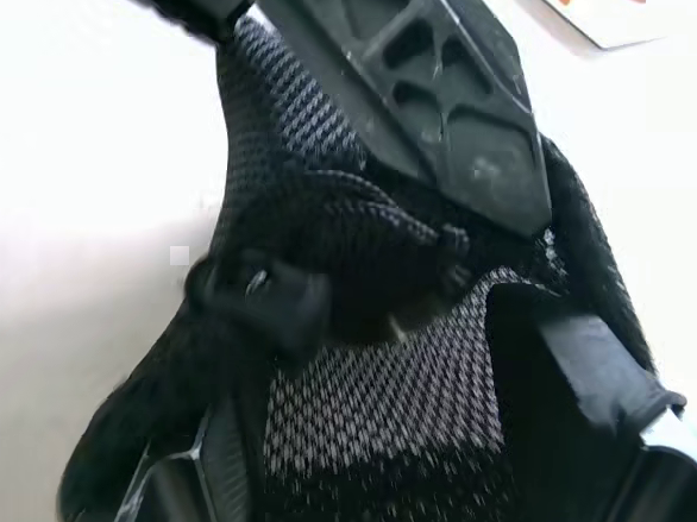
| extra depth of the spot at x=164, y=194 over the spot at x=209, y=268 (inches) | 3.8 |
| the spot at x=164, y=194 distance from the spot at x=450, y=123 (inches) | 5.1 |
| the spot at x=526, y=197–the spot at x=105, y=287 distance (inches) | 5.1 |
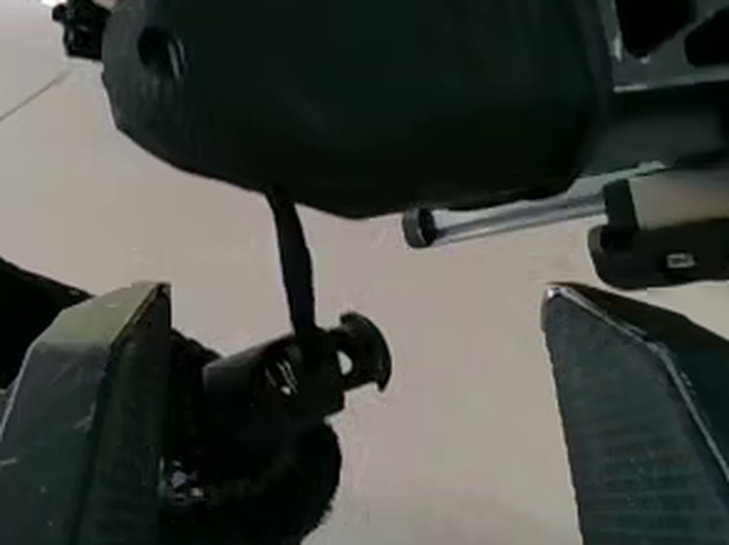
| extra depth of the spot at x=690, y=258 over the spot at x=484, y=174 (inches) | 1.1 |
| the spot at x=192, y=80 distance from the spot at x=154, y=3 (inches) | 0.3 |
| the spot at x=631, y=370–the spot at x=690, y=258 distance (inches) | 1.1 |
